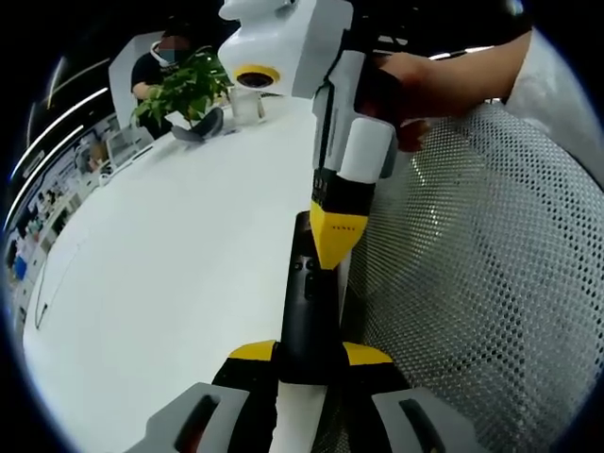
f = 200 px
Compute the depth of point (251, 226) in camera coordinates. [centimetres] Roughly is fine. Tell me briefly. Point (251, 226) appears at a camera distance of 21 cm.
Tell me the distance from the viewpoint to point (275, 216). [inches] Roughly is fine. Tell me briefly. The z-distance from the camera to point (275, 216) is 9 in.
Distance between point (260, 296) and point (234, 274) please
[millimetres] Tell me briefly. From point (260, 296) to point (234, 274) it is 36 mm.
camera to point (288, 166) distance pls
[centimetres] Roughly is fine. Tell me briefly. The z-distance from the camera to point (288, 166) is 30 cm.
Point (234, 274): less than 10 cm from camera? no
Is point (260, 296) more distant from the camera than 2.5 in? yes
